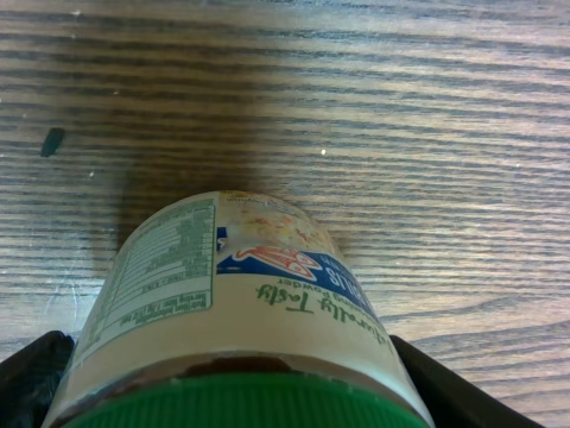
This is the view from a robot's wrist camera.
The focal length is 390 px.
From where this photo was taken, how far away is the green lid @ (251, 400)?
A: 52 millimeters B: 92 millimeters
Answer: A
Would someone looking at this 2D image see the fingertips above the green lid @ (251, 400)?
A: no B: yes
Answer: B
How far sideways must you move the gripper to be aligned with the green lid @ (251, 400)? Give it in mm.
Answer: right: 3 millimeters
